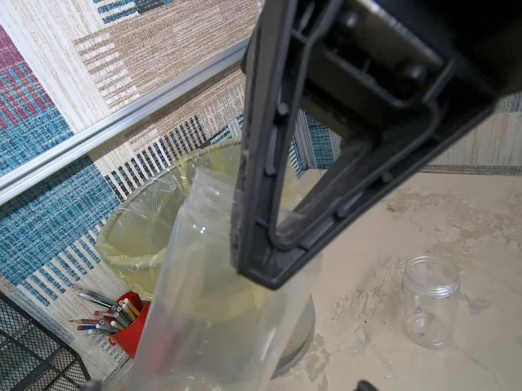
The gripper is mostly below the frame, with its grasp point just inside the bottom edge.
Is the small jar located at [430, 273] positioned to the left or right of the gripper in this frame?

right

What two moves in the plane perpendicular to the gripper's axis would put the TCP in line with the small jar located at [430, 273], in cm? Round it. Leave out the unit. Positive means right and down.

[25, 11]

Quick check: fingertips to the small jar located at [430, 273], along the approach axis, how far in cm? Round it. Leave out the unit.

20

